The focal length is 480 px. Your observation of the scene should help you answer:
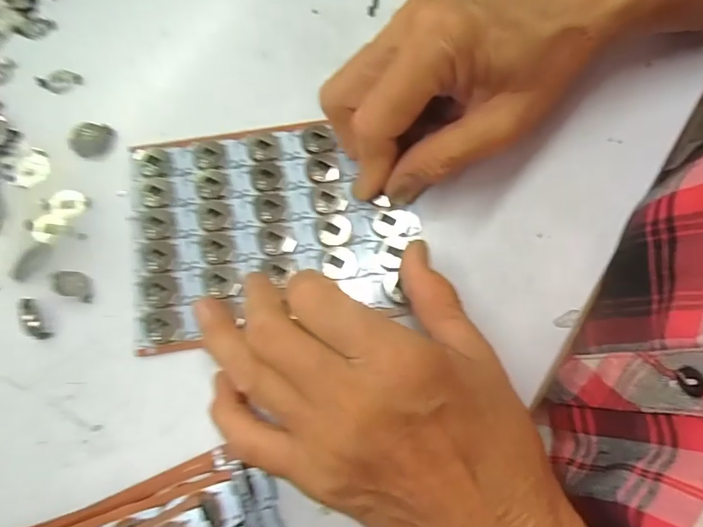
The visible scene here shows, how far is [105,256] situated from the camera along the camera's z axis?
25.1 cm

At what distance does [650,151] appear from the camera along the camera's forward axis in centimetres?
26.4

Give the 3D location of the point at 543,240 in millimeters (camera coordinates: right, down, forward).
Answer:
(101, -12, 251)

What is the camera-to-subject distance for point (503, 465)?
17.8 centimetres

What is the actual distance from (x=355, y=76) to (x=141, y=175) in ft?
0.422

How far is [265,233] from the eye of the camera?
24.9cm

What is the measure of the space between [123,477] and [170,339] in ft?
0.211

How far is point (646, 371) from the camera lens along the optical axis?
20.7 cm

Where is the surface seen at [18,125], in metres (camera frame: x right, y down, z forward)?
(-0.190, -0.079, 0.273)

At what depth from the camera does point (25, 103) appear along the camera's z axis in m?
0.276

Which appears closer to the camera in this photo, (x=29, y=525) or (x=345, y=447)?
(x=345, y=447)

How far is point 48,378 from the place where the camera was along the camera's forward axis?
234mm

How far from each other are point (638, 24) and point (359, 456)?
0.768ft

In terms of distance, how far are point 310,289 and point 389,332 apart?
3.6cm

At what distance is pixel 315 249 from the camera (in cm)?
24.9

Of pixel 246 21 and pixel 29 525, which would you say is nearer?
pixel 29 525

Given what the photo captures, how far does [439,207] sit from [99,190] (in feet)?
0.608

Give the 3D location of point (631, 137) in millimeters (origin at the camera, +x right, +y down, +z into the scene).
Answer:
(157, -71, 268)

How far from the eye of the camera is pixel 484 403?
0.182 meters

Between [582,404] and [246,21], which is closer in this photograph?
[582,404]

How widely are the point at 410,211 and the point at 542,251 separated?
72mm

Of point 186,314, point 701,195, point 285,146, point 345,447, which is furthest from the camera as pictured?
point 285,146

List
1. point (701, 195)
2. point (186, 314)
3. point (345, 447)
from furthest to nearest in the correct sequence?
point (186, 314) → point (701, 195) → point (345, 447)
